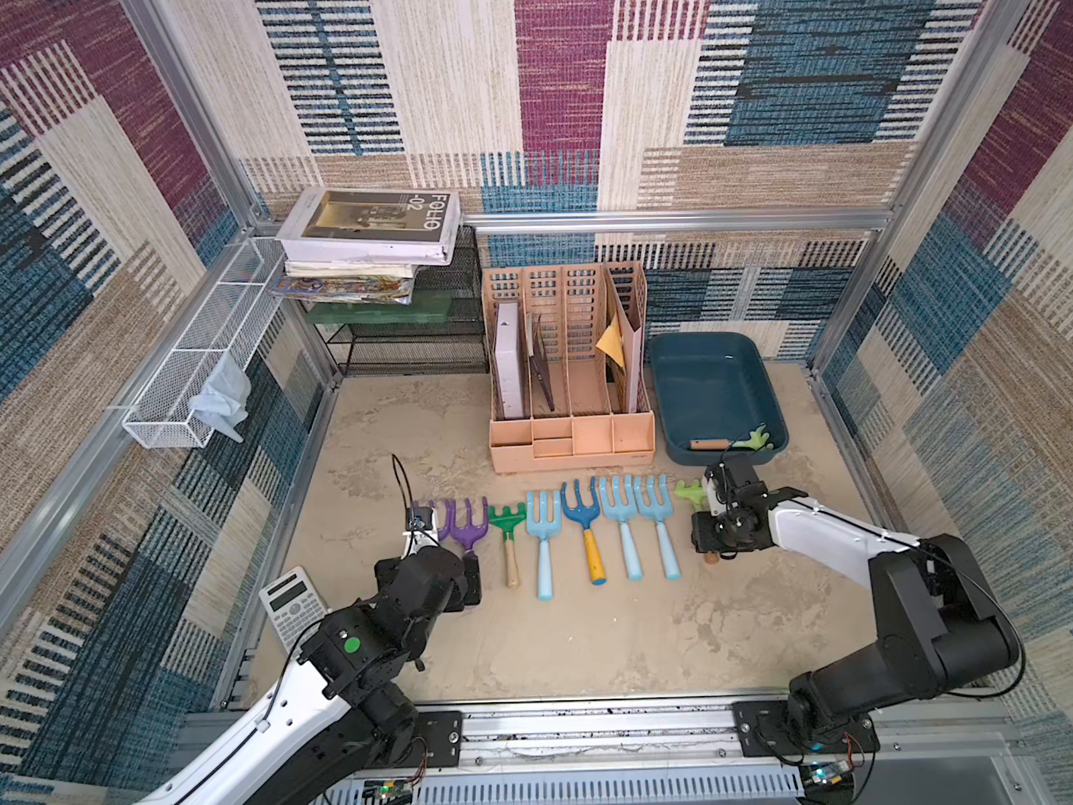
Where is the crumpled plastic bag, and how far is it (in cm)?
(220, 404), 67.2 cm
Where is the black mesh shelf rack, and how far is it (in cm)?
(442, 322), 96.8 cm
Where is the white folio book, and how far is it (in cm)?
(375, 226), 84.9 cm
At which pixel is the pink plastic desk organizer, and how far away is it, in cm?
(557, 353), 122.3 cm
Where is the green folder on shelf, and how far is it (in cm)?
(422, 308), 103.2 cm
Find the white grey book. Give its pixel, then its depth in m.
(508, 345), 0.984 m
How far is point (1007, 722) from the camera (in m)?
0.773
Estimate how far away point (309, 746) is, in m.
0.589
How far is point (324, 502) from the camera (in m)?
1.020
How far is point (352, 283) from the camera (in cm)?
83.8
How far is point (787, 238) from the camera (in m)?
1.025
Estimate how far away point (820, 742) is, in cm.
69.1
